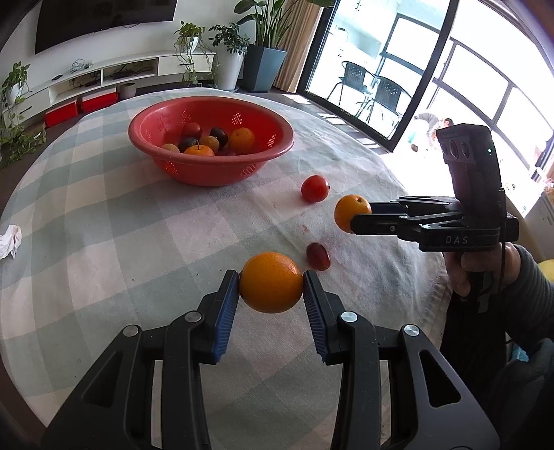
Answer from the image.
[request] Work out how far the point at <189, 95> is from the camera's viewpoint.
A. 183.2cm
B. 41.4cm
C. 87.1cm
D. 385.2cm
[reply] B
